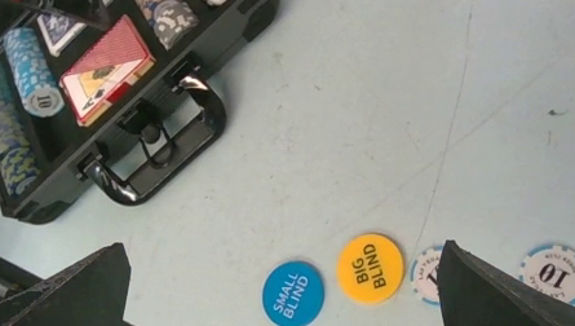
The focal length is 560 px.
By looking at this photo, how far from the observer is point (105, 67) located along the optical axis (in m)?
0.518

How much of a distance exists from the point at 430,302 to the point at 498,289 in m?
0.280

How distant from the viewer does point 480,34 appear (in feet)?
1.400

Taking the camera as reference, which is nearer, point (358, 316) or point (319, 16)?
point (358, 316)

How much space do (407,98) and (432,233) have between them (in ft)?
0.358

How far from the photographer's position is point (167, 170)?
0.502m

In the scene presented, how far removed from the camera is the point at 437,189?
0.400 m

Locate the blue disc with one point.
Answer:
(292, 293)

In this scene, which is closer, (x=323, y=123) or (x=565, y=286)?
(x=565, y=286)

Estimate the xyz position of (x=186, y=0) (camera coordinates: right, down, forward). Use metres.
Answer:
(-0.091, -0.146, 0.511)

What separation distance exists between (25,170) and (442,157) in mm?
382

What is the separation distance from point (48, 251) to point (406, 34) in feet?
1.323

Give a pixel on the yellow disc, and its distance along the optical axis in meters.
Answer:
(370, 267), 0.397 meters

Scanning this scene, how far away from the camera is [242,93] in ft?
1.684

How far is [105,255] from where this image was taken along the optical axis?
0.132 m

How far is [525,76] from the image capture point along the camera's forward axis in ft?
1.311

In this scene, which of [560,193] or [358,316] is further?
[358,316]

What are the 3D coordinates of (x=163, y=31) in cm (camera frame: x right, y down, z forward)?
(-10.8, -11.4, 49.3)

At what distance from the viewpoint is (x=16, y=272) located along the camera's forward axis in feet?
1.883
